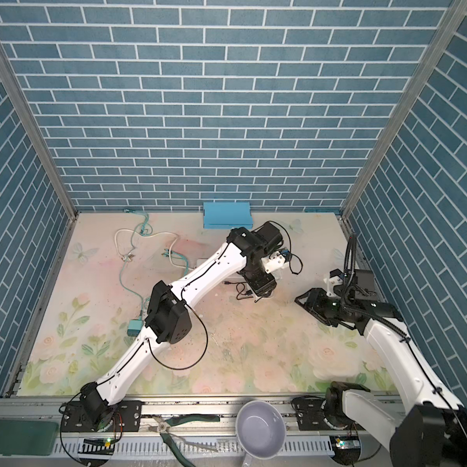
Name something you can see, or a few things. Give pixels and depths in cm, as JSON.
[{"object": "grey bowl", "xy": [260, 427], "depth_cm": 73.1}, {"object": "green handled pliers", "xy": [162, 426], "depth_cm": 72.5}, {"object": "dark green board", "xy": [6, 437], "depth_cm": 69.5}]
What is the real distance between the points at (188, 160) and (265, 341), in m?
0.69
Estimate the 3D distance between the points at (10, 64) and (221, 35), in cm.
60.9
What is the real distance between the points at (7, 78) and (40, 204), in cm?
40.5
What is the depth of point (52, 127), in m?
0.98
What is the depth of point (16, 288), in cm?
90.0
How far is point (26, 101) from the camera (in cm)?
90.2
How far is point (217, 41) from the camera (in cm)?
78.3
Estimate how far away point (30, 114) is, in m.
0.93
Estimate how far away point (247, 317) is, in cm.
93.6
